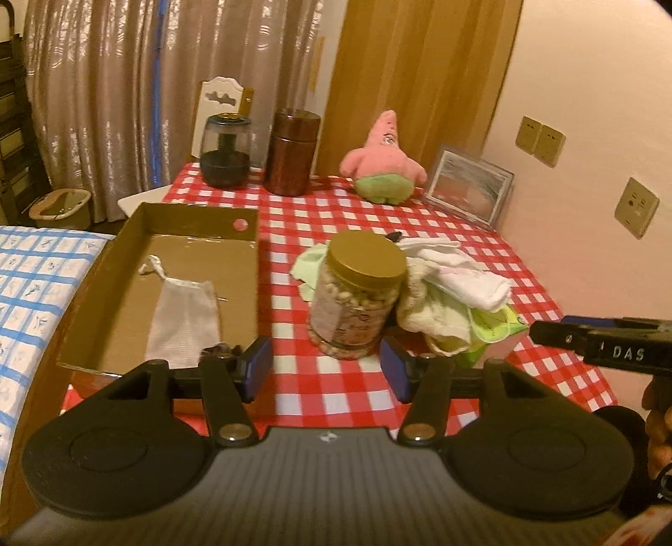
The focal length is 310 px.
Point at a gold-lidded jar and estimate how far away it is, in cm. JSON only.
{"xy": [362, 270], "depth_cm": 32.9}
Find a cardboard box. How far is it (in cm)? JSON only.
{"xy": [197, 243], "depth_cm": 52.0}
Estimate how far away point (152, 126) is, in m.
1.418
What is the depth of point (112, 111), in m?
1.303
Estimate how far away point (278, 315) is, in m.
0.438
